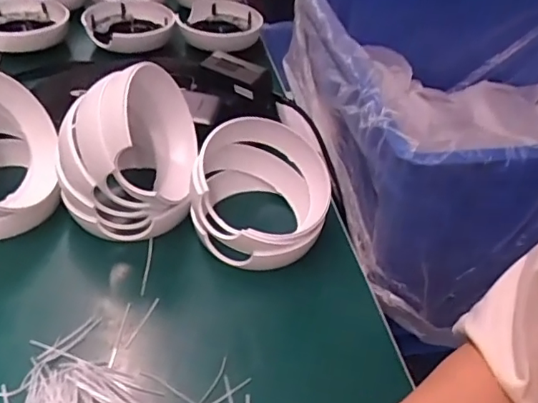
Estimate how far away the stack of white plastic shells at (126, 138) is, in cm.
46.1
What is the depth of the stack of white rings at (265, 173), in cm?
46.8
